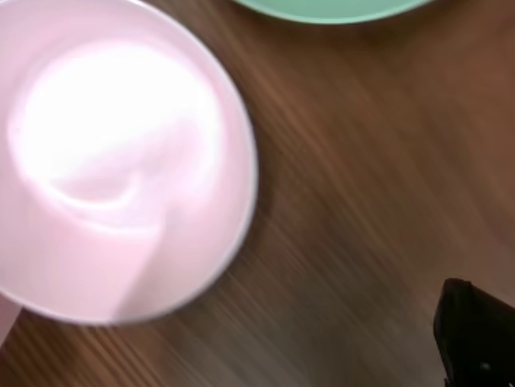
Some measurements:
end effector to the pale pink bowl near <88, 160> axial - 106 mm
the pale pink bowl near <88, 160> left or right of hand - left
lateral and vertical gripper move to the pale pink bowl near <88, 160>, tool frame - left by 53 mm and down by 26 mm
